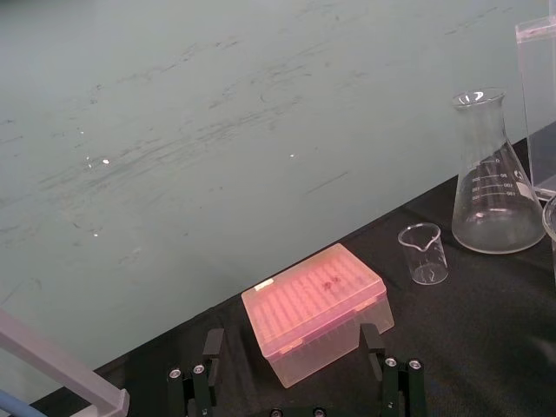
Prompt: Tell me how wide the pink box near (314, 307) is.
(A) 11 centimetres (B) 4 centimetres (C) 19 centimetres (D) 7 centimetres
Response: (A)

